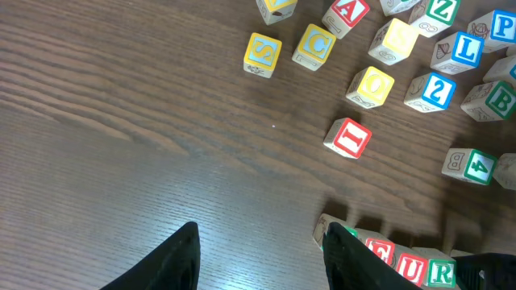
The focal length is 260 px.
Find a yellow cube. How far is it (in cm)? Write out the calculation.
Pixel: (264, 47)
Endpoints: (255, 74), (267, 37)
Apparent size = sqrt((267 - 255)^2 + (74 - 37)^2) = 39 px
Real size ≈ 3.6 cm
Distance from the camera = focal length * real size / apparent size = 260 * 3.6 / 39 = 24.0 cm
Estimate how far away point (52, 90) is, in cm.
26.0
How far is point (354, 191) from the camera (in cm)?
28.5
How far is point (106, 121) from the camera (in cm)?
26.5
